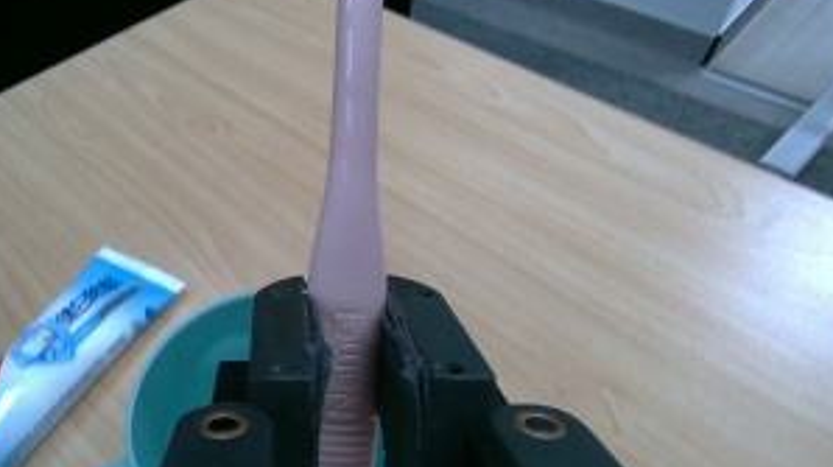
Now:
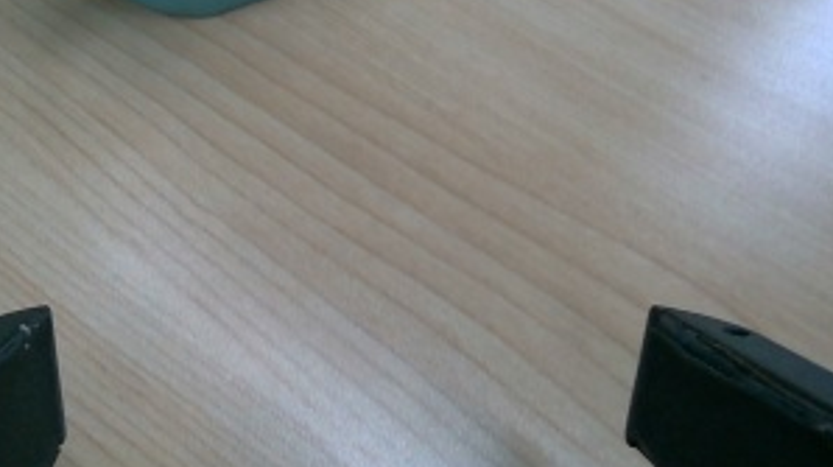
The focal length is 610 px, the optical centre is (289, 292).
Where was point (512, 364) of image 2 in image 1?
out of view
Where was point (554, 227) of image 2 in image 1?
out of view
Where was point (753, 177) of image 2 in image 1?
out of view
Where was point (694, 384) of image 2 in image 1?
on the gripper
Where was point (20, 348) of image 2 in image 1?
on the gripper
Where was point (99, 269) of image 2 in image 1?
out of view
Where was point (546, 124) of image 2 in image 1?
out of view
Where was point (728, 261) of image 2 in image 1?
out of view
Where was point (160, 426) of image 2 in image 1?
out of view
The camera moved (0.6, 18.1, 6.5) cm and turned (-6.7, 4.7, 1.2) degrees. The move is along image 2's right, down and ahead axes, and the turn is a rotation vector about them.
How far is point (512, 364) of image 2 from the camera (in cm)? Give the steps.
Match in image 1: out of view, so can't triangulate
Depth ≈ 13.0 cm
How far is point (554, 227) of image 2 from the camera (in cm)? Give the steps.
Match in image 1: out of view, so can't triangulate
Depth ≈ 14.8 cm
